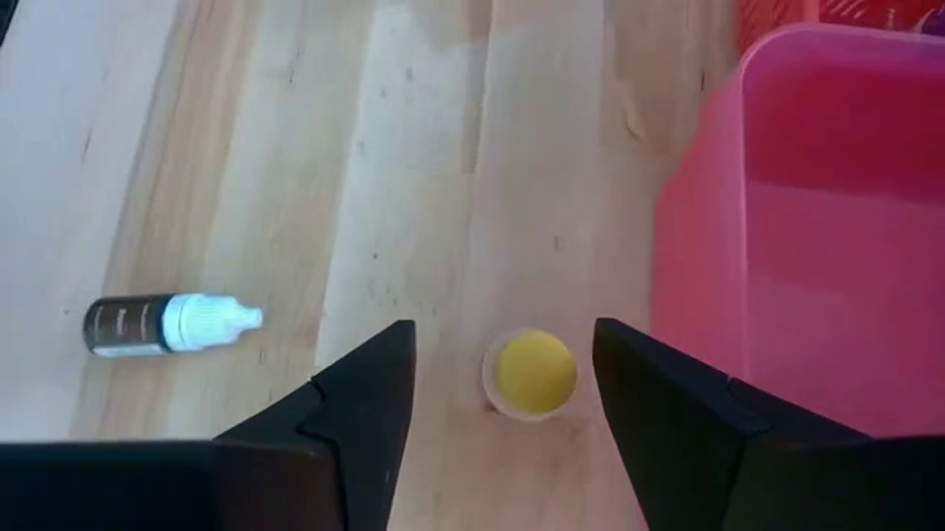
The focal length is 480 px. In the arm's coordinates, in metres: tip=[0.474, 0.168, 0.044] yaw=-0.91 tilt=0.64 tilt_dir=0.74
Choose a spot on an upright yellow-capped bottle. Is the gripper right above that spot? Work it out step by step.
Upright yellow-capped bottle: pixel (532, 372)
Where the gripper would land: (517, 344)
Error right in the image ~ 0.002 m
Error up in the image ~ -0.007 m
Image right, in the arm's axes = (cos(yaw), sin(yaw)) = (cos(-0.91), sin(-0.91)) = (0.614, -0.790)
Image up, in the arm's axes = (-sin(yaw), cos(yaw)) = (0.790, 0.614)
Move = error right * image right + error up * image up = 0.002 * (0.614, -0.790) + (-0.007) * (0.790, 0.614) = (-0.004, -0.006) m
New position = tip + move = (0.474, 0.168) + (-0.004, -0.006) = (0.470, 0.162) m
Distance to move = sqrt((-0.004)**2 + (-0.006)**2) = 0.007 m
Lined up (within 0.02 m)? 0.007 < 0.02, so yes
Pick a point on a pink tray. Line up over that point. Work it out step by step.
Pink tray: pixel (827, 221)
Where the gripper would land: (517, 344)
Error right in the image ~ 0.110 m
Error up in the image ~ 0.047 m
Image right, in the arm's axes = (cos(yaw), sin(yaw)) = (cos(-0.91), sin(-0.91)) = (0.614, -0.790)
Image up, in the arm's axes = (-sin(yaw), cos(yaw)) = (0.790, 0.614)
Move = error right * image right + error up * image up = 0.110 * (0.614, -0.790) + 0.047 * (0.790, 0.614) = (0.105, -0.058) m
New position = tip + move = (0.474, 0.168) + (0.105, -0.058) = (0.579, 0.110) m
Distance to move = sqrt(0.105**2 + (-0.058)**2) = 0.120 m
Already lined up (within 0.02 m)? 0.120 >= 0.02, so no
